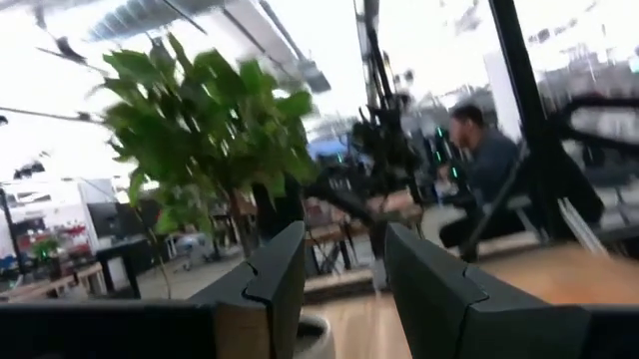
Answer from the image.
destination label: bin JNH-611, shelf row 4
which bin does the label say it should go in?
it should go in bin JNH-611.
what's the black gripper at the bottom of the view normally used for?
it's used for grasping and picking things up.
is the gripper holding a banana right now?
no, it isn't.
Who's closer to the camera, the person located at (484, 165) or the spot at (526, 281)? Format: JSON
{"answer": "spot at (526, 281)"}
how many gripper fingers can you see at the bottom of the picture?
there are two gripper fingers.
